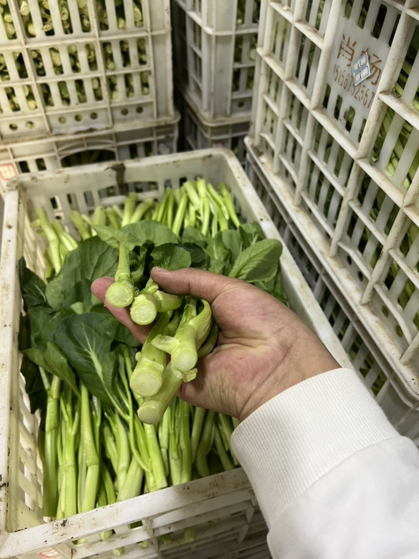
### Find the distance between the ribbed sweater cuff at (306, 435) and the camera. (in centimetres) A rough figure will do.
I'd estimate 35cm.

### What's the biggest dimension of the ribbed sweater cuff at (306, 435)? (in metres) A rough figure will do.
Approximately 0.09m.

